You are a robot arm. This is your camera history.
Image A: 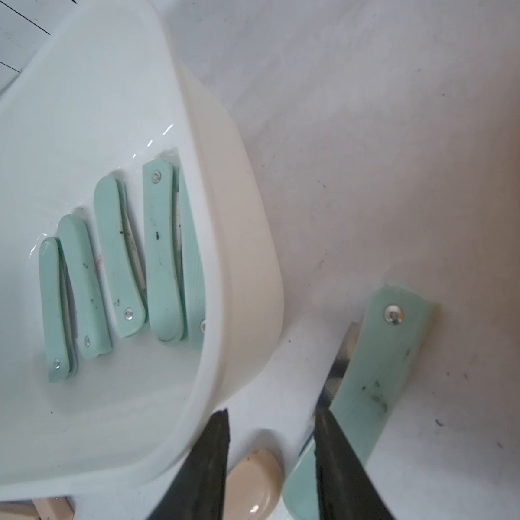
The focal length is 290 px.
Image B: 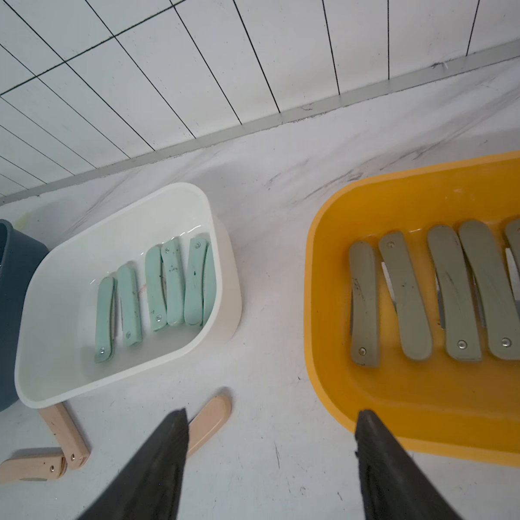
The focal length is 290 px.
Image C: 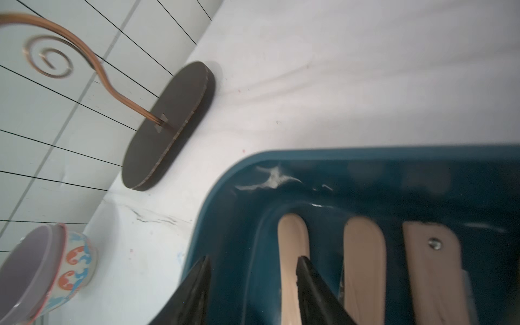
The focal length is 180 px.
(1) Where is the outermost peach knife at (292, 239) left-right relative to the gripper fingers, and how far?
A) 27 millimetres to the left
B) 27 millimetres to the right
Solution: B
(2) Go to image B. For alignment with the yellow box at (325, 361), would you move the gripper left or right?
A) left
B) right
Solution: B
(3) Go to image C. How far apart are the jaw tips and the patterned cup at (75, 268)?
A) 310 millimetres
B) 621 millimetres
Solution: A
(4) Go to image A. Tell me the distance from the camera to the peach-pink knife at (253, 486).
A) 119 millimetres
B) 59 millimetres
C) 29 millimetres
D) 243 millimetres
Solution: A
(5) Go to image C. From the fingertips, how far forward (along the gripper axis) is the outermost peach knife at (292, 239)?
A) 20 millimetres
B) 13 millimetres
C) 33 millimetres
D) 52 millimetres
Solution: C
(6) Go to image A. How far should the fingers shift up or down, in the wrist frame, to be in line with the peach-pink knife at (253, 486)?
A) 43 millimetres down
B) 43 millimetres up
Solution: A
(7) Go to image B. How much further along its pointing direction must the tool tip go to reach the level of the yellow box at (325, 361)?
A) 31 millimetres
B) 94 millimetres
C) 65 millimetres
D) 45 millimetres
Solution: B
